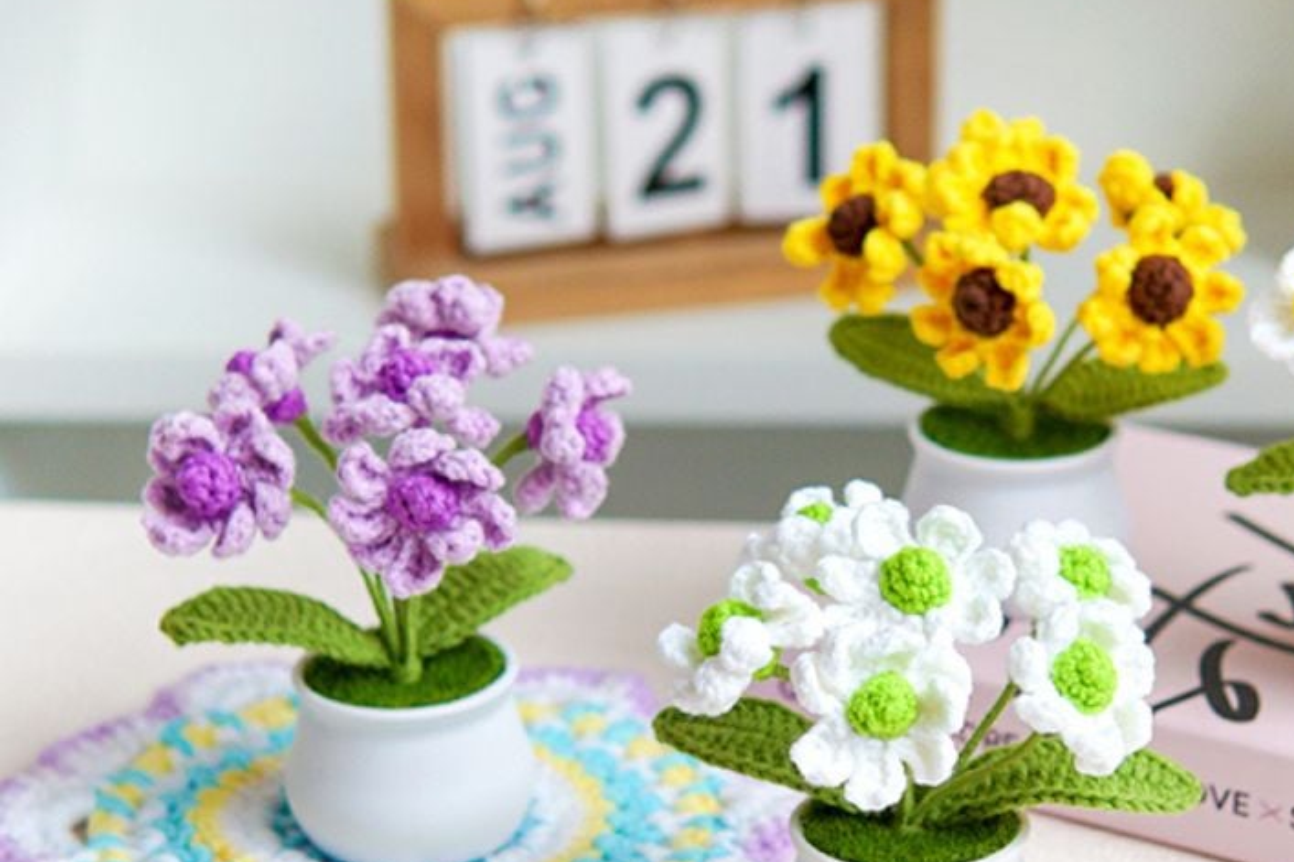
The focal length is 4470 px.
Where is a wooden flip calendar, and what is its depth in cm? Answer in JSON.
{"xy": [645, 116], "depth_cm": 167.8}
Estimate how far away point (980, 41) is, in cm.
185.7
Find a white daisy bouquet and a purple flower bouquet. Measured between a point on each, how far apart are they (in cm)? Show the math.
White daisy bouquet: at (908, 679), depth ≈ 96.9 cm
Purple flower bouquet: at (383, 491), depth ≈ 102.0 cm
Difference across the image ≈ 12.7 cm
Depth difference = 102.0 − 96.9 = 5.1 cm
Distance = √(difference across the image² + depth difference²) = √(12.7² + 5.1²) = 13.7 cm
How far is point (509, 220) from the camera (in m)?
1.669
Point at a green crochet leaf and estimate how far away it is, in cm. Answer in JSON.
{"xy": [1055, 784], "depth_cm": 98.8}
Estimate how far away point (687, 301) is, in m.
1.707
